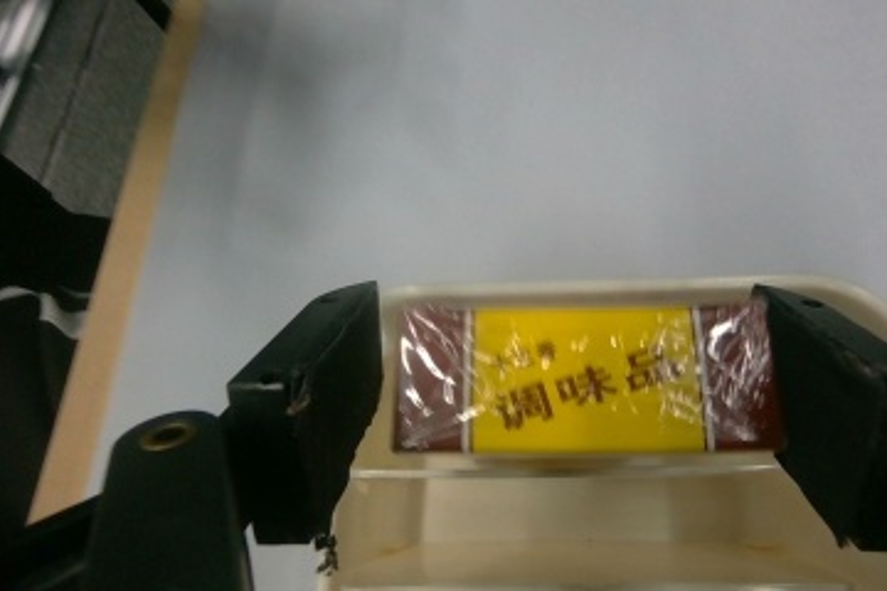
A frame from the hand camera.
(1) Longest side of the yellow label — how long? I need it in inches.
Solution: roughly 1.4in
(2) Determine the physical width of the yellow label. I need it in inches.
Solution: roughly 0.8in
